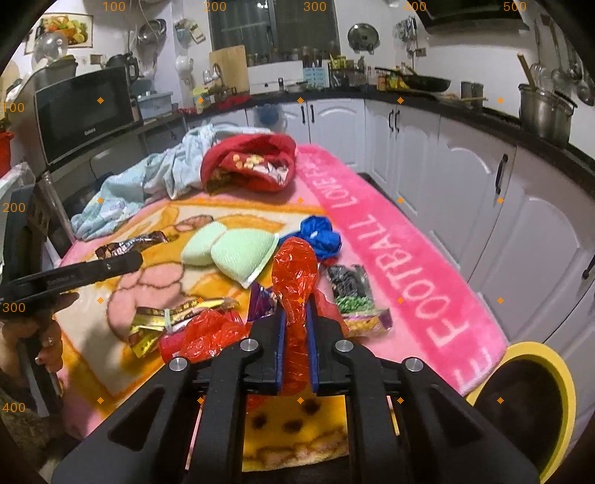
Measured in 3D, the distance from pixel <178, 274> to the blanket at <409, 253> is 12.9 in.
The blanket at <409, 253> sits 11.3 in from the camera.
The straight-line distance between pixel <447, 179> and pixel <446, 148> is 5.0 in.
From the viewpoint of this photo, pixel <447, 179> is 29.4 in away.
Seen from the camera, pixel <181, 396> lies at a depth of 2.1 in.
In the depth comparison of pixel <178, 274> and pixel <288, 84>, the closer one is pixel <178, 274>.
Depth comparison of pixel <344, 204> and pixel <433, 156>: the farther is pixel <433, 156>.
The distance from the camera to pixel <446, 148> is 27.5 in.
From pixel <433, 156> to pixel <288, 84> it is 59.2 in.
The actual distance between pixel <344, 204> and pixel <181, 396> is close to 15.3 in.
